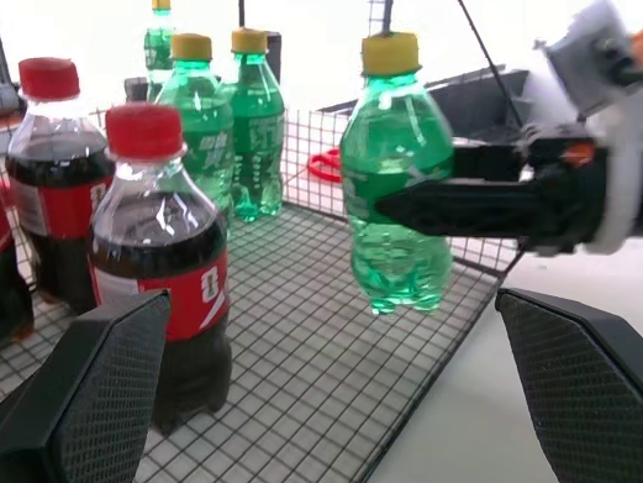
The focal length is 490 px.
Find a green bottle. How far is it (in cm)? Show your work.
Position in the image: (258, 106)
Opposite edges: (255, 29), (259, 213)
Apparent span = √((259 − 255)² + (213 − 29)²) = 184 px
Actual span ≈ 15.3 cm
Distance = focal length × actual span ÷ apparent span = 490 × 15.3 ÷ 184 = 40.7 cm
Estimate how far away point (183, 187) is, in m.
0.208
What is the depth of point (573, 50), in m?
0.215
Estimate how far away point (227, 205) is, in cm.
39.5
